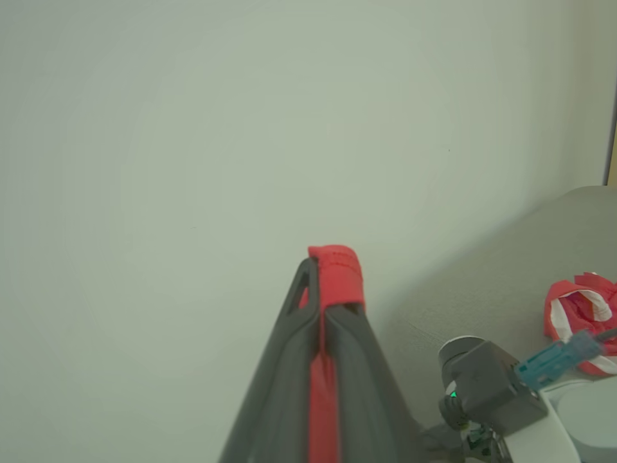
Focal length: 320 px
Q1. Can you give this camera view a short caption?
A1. A gripper with red on its fingers faces a plain pale surface, with robotic hardware at the lower right.

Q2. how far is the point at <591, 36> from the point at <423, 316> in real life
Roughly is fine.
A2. ~1328 millimeters

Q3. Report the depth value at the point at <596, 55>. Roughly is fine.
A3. ~1134 millimeters

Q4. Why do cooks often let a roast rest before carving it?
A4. Resting helps the meat hold on to its juices when it is sliced.

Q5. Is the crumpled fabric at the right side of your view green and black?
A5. No, the crumpled fabric at the right is red and white.

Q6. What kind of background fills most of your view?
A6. A plain, pale, smooth surface

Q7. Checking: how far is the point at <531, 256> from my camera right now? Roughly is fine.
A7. ~682 millimeters

